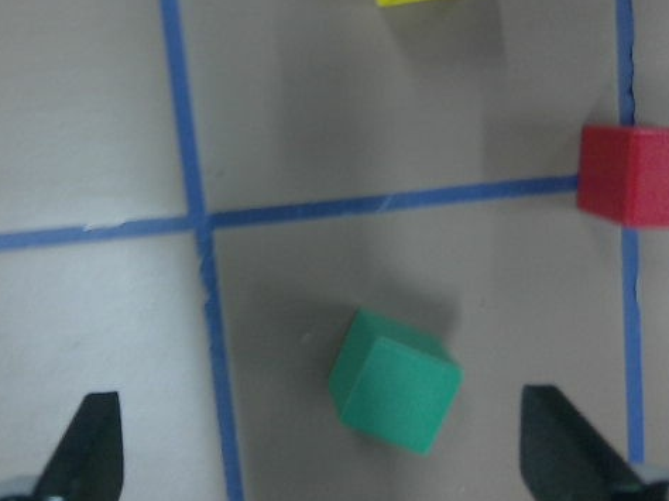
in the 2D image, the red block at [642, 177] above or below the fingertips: above
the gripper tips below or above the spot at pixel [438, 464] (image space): above
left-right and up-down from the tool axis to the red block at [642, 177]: 17 cm right; 4 cm up
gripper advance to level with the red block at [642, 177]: 16 cm
